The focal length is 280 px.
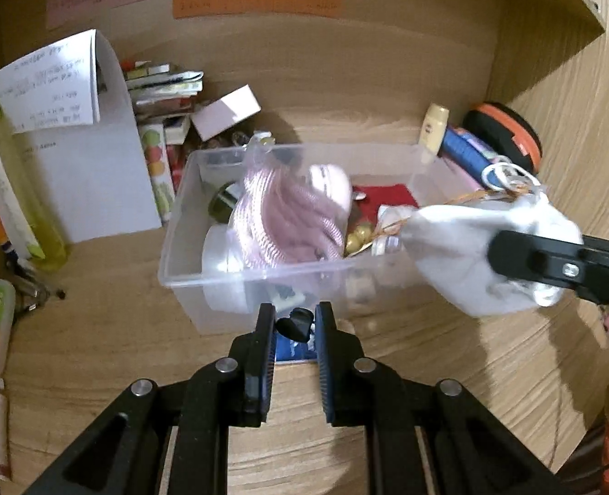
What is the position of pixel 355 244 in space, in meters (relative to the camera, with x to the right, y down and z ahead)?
(0.046, -0.002, 0.254)

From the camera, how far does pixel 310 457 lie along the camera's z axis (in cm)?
14.1

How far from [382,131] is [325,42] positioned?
0.173 m

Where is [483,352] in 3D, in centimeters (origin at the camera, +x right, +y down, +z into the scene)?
(15.6, 9.2, 19.6)

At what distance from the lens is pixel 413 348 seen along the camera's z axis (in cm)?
20.1

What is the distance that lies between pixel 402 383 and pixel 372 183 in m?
0.278

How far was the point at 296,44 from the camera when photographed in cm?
29.0

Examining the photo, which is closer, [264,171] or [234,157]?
[264,171]

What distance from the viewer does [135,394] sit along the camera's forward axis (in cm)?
6.2

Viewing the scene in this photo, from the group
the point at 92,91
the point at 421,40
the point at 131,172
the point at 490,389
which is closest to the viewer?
the point at 92,91

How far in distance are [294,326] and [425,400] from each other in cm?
6.6

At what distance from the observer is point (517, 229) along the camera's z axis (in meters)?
0.094

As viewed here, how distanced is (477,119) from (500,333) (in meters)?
0.350

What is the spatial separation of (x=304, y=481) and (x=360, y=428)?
0.052m

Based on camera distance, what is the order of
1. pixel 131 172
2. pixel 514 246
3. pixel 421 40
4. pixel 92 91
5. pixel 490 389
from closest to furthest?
pixel 514 246 < pixel 92 91 < pixel 490 389 < pixel 131 172 < pixel 421 40

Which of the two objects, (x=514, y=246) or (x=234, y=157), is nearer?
(x=514, y=246)

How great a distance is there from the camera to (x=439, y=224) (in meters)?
0.107

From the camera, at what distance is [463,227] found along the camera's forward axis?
0.102 m

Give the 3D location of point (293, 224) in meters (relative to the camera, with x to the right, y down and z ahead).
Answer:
(-0.008, -0.016, 0.189)

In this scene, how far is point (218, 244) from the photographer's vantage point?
175mm

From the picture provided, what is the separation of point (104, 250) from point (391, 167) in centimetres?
33.5

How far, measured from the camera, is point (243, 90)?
259mm

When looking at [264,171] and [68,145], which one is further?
[68,145]
